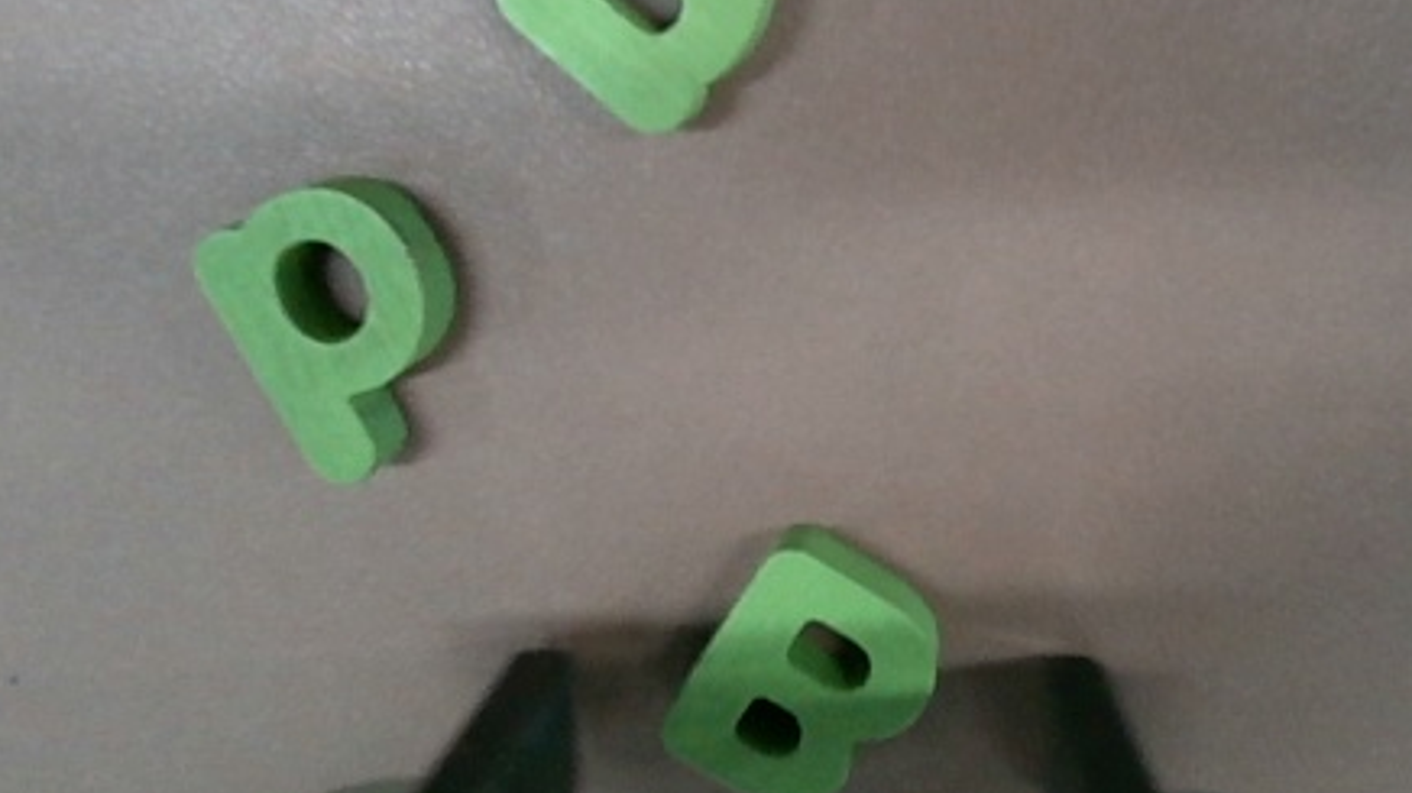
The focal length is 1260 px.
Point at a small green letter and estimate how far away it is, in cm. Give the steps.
Pixel: (328, 367)
Endpoints: (257, 374), (446, 261)
Size in pixels = sqrt((446 - 257)^2 + (374 - 261)^2) = 220 px
Actual size: about 2.5 cm
Depth = focal length * actual size / size in pixels = 1260 * 2.5 / 220 = 14.3 cm
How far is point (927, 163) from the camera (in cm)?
13.9
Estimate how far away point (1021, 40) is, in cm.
13.5
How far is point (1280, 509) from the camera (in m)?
0.145
